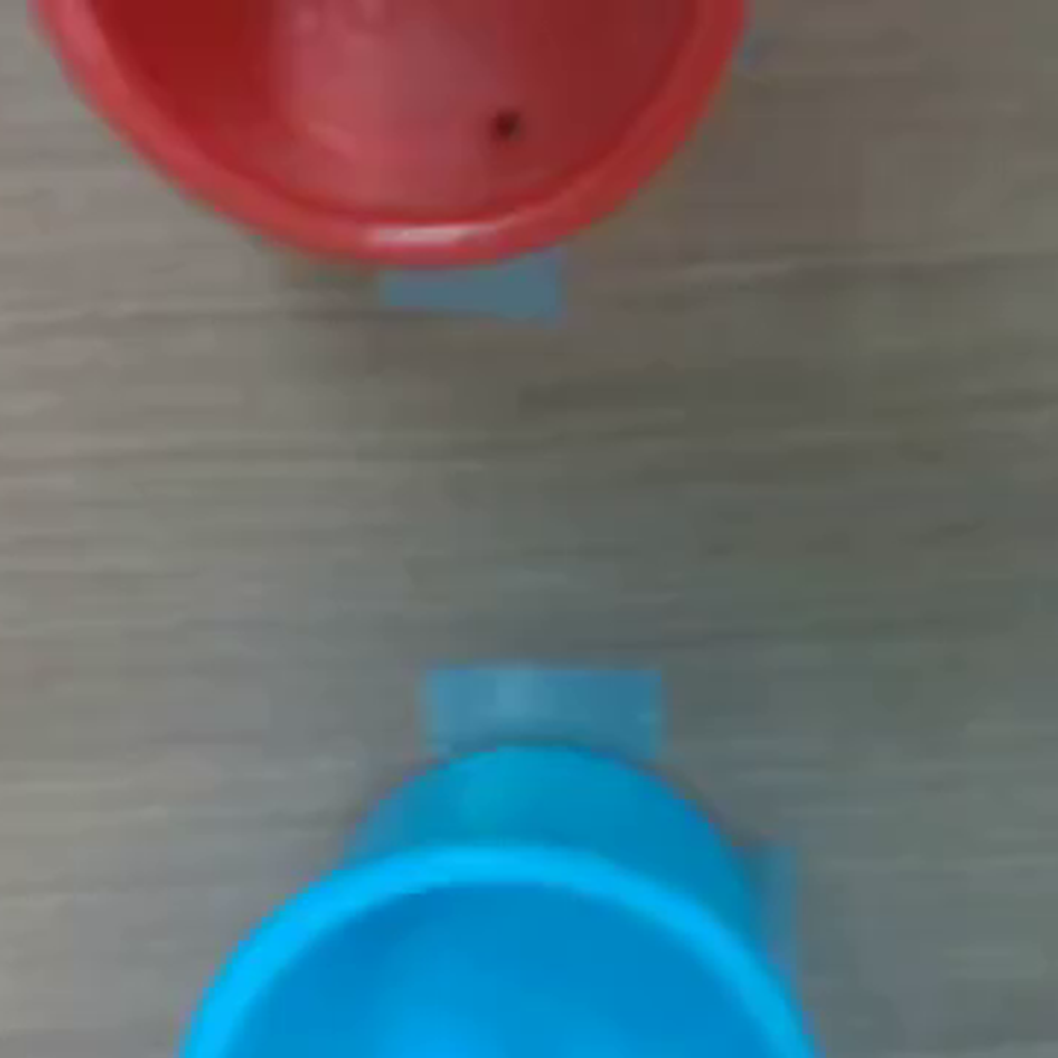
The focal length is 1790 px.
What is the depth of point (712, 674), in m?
0.336
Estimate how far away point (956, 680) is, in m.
0.338
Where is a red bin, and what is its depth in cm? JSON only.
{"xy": [430, 133], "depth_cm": 29.9}
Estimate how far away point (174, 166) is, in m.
0.234
